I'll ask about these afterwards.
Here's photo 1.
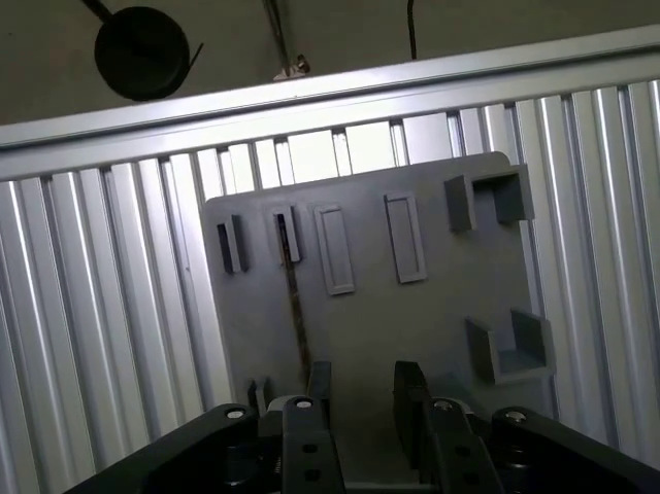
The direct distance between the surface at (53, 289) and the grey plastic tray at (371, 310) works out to 215 mm.
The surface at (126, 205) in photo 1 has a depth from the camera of 273 mm.
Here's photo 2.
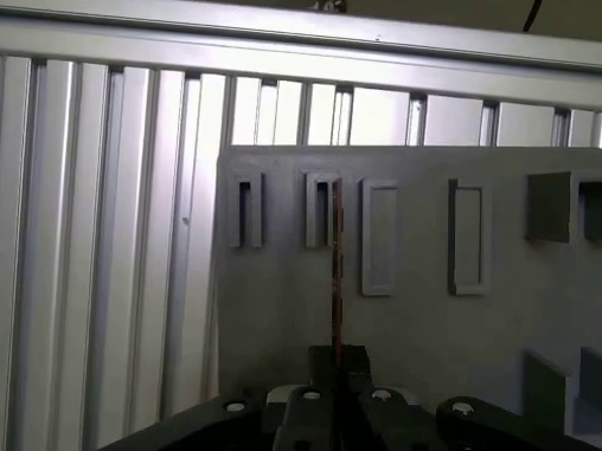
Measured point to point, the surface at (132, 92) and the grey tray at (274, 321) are 139 mm apart.
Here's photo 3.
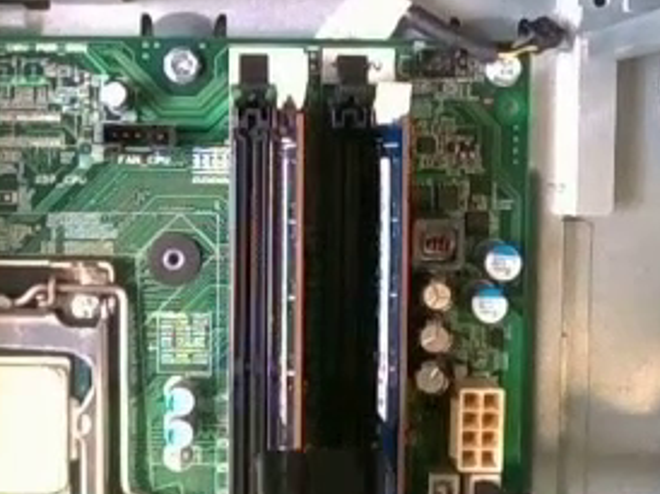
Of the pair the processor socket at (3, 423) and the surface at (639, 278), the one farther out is the surface at (639, 278).
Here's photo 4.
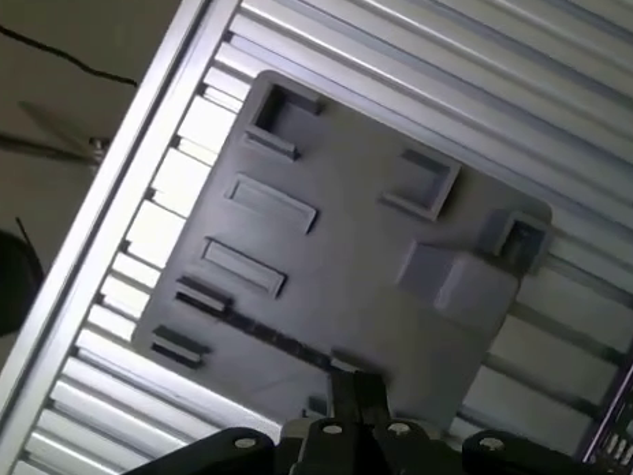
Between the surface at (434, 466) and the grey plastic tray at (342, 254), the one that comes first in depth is the surface at (434, 466).
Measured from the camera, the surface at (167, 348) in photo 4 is 340 mm away.
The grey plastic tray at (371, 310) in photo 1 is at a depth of 271 mm.
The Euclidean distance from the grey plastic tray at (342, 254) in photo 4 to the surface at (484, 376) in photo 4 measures 127 mm.
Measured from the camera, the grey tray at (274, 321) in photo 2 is 241 mm away.
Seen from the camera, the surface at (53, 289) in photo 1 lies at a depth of 273 mm.
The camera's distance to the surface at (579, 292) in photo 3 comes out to 242 mm.
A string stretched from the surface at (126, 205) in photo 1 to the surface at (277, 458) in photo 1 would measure 225 mm.
